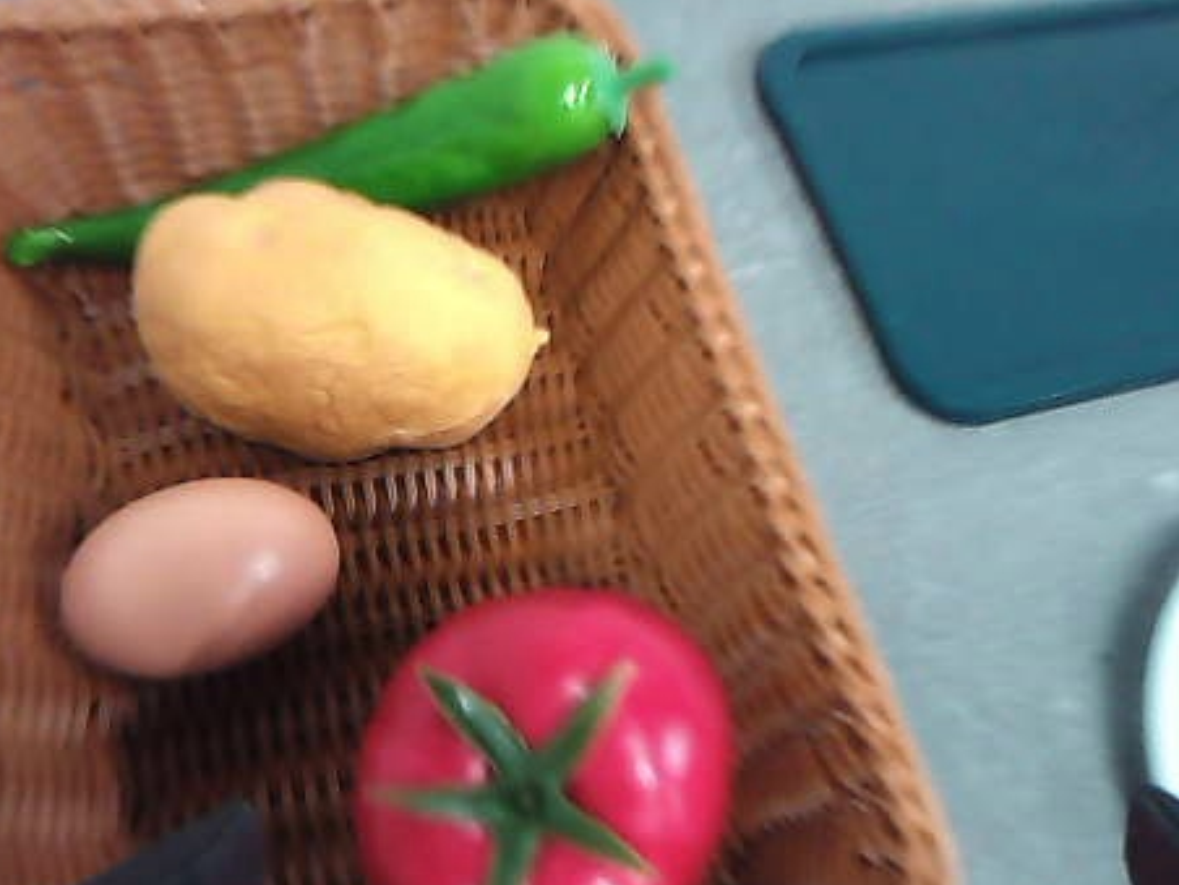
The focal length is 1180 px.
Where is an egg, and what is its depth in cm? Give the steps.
Location: (199, 575)
Edge pixels: (164, 489), (231, 665)
Span in pixels = √((231 − 164)² + (665 − 489)²) = 188 px
Actual span ≈ 4.2 cm
Depth = focal length × actual span / span in pixels = 1180 × 4.2 / 188 = 26.4 cm
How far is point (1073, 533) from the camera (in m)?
0.364
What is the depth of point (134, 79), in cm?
31.7
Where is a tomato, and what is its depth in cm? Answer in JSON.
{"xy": [543, 781], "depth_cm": 22.3}
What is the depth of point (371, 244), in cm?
27.9
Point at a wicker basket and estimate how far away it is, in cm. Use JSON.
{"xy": [812, 565], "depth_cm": 27.2}
